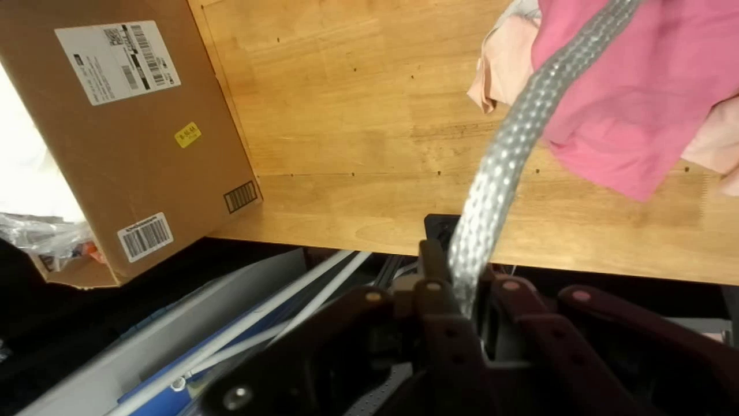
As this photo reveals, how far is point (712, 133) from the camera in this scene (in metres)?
0.429

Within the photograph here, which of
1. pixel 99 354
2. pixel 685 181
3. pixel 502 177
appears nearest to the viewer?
pixel 502 177

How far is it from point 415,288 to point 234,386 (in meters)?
0.059

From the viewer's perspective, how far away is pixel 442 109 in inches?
23.17

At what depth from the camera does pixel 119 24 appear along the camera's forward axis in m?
0.624

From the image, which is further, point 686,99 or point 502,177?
point 686,99

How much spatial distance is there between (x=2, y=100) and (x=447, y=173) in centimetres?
64.0

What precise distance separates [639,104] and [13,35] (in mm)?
708

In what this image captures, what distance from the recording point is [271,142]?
0.769m

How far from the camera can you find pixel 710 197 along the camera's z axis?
48.1 centimetres

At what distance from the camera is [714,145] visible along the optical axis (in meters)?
0.440

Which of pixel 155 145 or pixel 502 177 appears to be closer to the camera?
pixel 502 177

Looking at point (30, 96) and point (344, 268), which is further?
point (344, 268)

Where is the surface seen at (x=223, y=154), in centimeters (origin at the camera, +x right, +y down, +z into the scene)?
(-26.7, -10.1, 76.6)

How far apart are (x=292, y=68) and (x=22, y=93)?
351 mm

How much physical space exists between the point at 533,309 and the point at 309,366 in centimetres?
6.2

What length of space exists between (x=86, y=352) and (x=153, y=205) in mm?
549

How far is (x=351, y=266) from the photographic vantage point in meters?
1.440

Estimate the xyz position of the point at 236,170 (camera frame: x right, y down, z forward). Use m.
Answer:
(-0.250, -0.074, 0.790)

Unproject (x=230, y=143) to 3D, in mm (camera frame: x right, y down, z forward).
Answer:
(-259, -124, 780)

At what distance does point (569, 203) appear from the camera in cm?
55.9

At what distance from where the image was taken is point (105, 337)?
98.4 centimetres

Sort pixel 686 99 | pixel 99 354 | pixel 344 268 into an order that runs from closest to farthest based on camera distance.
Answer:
pixel 686 99 → pixel 99 354 → pixel 344 268
